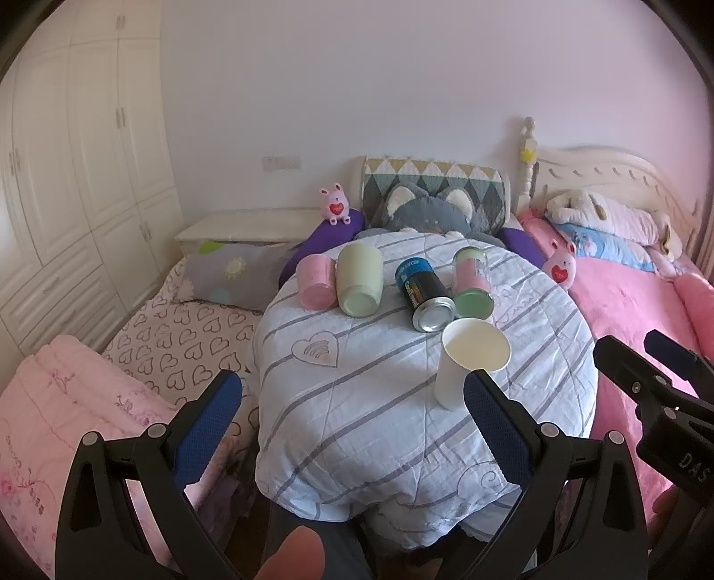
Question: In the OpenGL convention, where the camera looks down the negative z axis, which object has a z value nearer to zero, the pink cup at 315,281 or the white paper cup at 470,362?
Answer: The white paper cup.

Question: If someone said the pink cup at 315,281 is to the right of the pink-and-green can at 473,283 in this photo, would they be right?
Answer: No.

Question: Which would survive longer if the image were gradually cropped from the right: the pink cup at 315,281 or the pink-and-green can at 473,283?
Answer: The pink cup.

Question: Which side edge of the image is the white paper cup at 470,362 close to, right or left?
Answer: Right.

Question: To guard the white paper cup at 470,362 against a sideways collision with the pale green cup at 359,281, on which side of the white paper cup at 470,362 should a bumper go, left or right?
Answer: Left.

